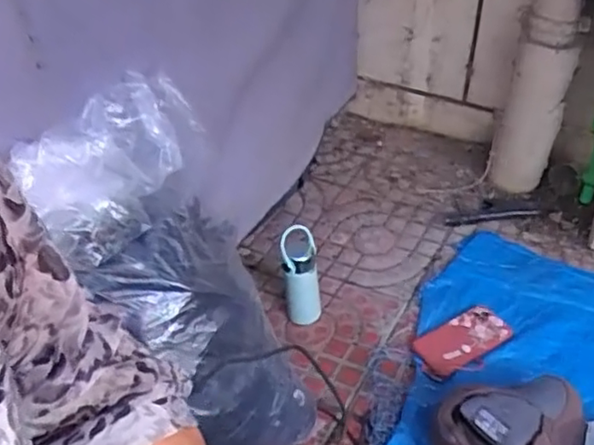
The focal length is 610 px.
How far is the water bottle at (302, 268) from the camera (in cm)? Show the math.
Edge pixels: (295, 224), (306, 325)
Actual size parallel to the image plane ≈ 16.4 cm
Size in the image = √((306 - 295)² + (325 - 224)²) = 102 px
Distance = focal length · actual size / size in the image = 610 · 16.4 / 102 = 98.1 cm
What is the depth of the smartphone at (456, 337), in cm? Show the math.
Edge pixels: (423, 364), (500, 317)
Actual size parallel to the image plane ≈ 14.4 cm
Size in the image = √((500 - 423)² + (364 - 317)²) = 90 px
Distance = focal length · actual size / size in the image = 610 · 14.4 / 90 = 97.6 cm
